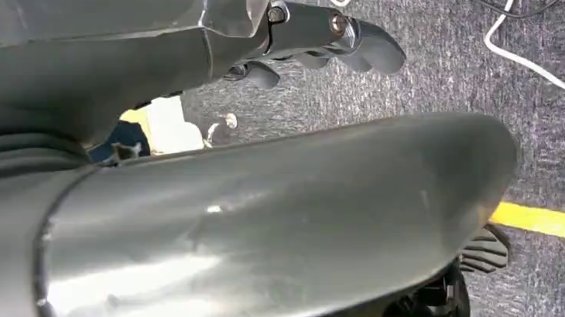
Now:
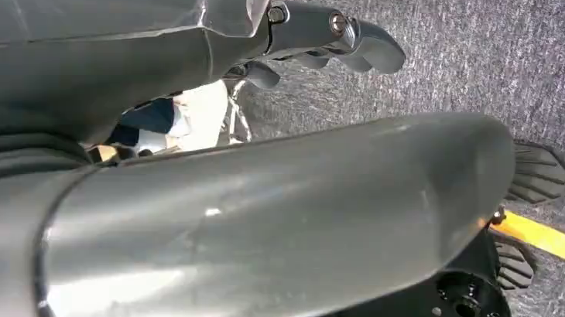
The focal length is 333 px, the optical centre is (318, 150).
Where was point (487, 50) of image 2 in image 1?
[422, 56]
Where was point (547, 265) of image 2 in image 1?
[518, 240]
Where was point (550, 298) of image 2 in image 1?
[528, 272]
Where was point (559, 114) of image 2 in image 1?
[493, 99]
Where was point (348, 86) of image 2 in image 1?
[312, 110]
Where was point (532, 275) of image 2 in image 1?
[506, 253]
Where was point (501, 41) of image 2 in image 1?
[431, 46]
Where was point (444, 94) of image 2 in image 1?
[396, 101]
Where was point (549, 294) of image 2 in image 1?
[527, 268]
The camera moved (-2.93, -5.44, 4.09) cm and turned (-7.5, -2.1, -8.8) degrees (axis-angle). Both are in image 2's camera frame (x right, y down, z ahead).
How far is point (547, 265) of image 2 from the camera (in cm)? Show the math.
Same point in image 1: (518, 240)
Lens distortion: small
Corrected for the turn = (518, 240) rotated by (7.5, 2.1, 8.8) degrees = (515, 226)
Disparity in y = 226 - 265 = -39 px
Pixels from centre = 226 - 150 = 76 px
Depth = (focal length * move down - pixels from centre * move ahead) / disparity = (333 * (-5.44) - 76 * 4.09) / (-39) = (-1811.52 - 310.84) / (-39) = -2122.36 / (-39) = 54.4 cm
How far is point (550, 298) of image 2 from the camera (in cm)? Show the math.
Same point in image 1: (528, 272)
Lens distortion: small
Corrected for the turn = (528, 272) rotated by (7.5, 2.1, 8.8) degrees = (518, 257)
Disparity in y = 257 - 298 = -41 px
Pixels from centre = 257 - 150 = 107 px
Depth = (focal length * move down - pixels from centre * move ahead) / disparity = (333 * (-5.44) - 107 * 4.09) / (-41) = (-1811.52 - 437.63) / (-41) = -2249.15 / (-41) = 54.9 cm
